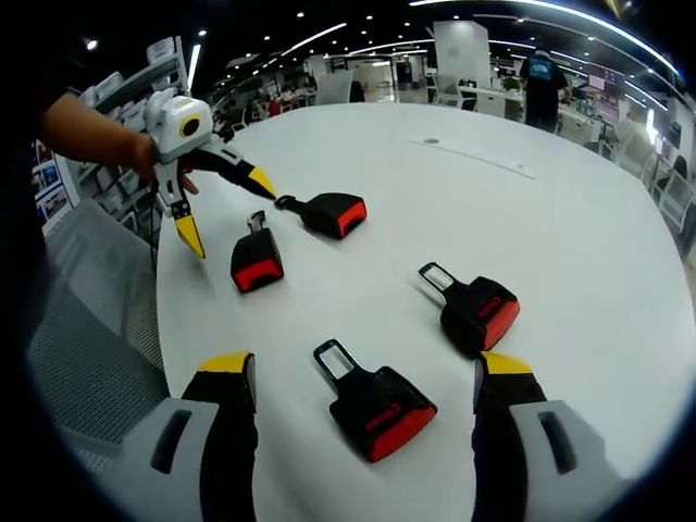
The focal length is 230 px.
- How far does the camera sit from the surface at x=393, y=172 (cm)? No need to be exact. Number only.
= 38
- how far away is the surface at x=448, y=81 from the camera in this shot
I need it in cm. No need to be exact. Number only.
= 229
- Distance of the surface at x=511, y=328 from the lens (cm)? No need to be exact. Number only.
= 15
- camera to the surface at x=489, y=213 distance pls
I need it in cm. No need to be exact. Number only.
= 26
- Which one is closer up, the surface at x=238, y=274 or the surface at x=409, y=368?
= surface at x=409, y=368
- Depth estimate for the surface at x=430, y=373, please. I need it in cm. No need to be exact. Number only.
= 14
